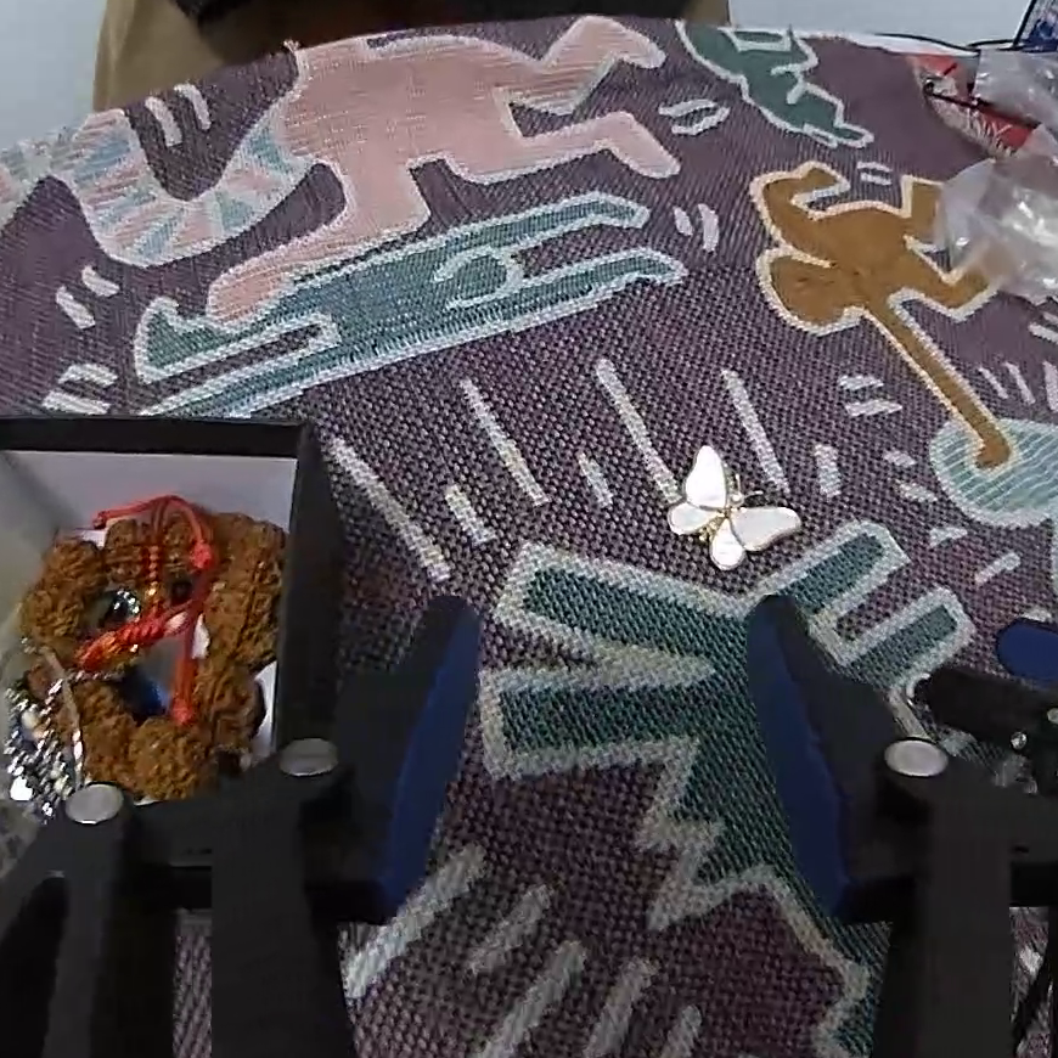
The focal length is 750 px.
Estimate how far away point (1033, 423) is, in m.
0.291
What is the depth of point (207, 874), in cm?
6.1
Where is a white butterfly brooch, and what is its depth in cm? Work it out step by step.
Pixel: (712, 510)
Edges: (683, 482), (765, 547)
Size in the image = √((765 - 683)² + (547 - 482)²) = 105 px
Real size ≈ 3.3 cm
Distance = focal length · real size / size in the image = 750 · 3.3 / 105 = 23.6 cm
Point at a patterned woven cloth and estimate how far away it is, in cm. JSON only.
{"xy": [529, 263], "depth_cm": 29.8}
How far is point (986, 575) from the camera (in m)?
0.241
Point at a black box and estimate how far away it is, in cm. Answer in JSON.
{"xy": [23, 483], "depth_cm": 16.5}
